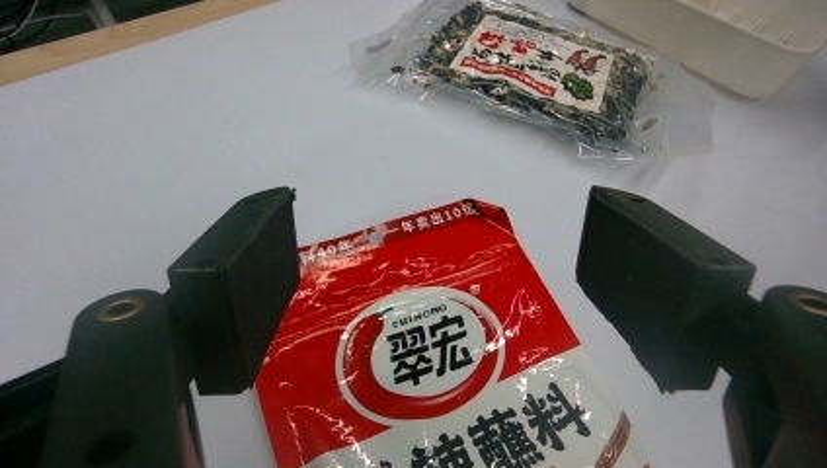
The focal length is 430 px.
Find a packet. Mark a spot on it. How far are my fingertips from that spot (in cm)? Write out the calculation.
Where the fingertips would meet: pixel (432, 216), depth: about 10.8 cm
Packet: pixel (486, 51), depth: about 34.9 cm
Ahead = object depth - fingertip depth = 34.9 - 10.8 = 24.1 cm
Right of the fingertips: about 5.6 cm
Down from the fingertips: about -14.7 cm
Distance = sqrt(ahead^2 + right^2 + down^2) = sqrt(24.1^2 + 5.6^2 + (-14.7)^2) = 28.8 cm
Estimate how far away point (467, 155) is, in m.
0.300
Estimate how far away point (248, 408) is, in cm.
19.0
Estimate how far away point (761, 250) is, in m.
0.275
